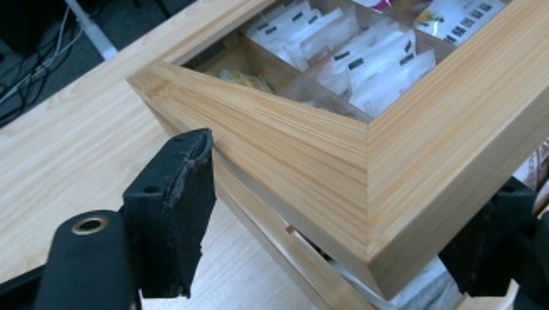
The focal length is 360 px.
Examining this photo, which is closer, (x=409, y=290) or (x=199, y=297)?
(x=409, y=290)

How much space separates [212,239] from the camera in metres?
0.251

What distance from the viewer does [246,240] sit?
9.62 inches

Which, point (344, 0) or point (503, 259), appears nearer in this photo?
point (503, 259)

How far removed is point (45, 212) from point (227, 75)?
0.193 m

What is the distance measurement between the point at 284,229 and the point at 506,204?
10.1 cm

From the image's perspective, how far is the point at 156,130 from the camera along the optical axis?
0.329m

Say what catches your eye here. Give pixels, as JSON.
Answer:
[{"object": "glass-paned wooden lid", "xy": [401, 122]}]

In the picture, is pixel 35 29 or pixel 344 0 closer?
pixel 344 0

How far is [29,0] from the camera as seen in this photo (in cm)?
183.0

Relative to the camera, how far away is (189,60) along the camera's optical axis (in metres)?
0.249

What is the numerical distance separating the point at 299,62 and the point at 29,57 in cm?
203.1

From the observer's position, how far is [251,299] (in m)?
0.221

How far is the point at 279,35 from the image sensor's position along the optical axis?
0.262 m

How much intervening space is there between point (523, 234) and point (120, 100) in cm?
36.4

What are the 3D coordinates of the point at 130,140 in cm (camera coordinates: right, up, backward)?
(-12.8, 1.2, -32.9)

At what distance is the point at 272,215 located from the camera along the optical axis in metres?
0.167

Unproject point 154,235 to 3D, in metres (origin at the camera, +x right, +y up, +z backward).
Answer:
(-0.025, -0.017, -0.077)
